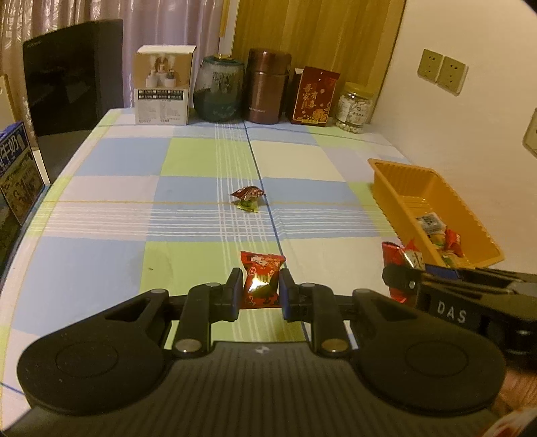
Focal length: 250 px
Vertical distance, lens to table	25 centimeters
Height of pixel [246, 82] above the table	10 centimeters
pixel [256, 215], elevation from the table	0 centimeters
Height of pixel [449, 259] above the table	2 centimeters
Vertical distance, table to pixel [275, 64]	16 centimeters
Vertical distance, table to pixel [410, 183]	3 centimeters
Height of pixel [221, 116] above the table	2 centimeters
